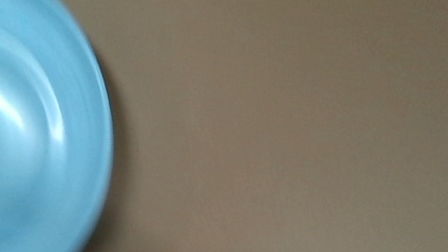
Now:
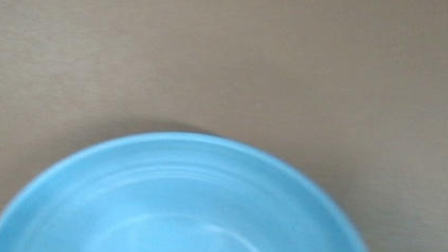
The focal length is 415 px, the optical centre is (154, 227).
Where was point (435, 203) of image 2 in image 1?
[190, 78]
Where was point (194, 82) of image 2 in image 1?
out of view
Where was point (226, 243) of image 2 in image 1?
[5, 75]
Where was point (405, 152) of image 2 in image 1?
[168, 28]
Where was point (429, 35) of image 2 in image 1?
out of view
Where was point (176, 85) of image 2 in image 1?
out of view
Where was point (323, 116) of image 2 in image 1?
out of view
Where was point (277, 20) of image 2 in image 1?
out of view
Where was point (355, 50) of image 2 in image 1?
out of view
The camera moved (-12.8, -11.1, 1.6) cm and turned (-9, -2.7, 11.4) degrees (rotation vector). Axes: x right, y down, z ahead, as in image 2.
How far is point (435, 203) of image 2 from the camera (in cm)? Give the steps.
Same point in image 1: (190, 78)
Lens distortion: small
Without the rotation = (190, 78) rotated by (9, 2.7, -11.4) degrees = (174, -8)
Disparity in x = 174 − 435 = -261 px
Pixels from centre = 174 − 154 = 20 px
Depth = (focal length × move right − pixels from centre × move ahead) ÷ disparity = (415 × (-12.8) − 20 × 1.6) ÷ (-261) = (-5312 − 32) ÷ (-261) = -5344 ÷ (-261) = 20.5 cm
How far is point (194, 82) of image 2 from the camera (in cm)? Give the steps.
Same point in image 1: out of view, so can't triangulate
Depth ≈ 19.3 cm
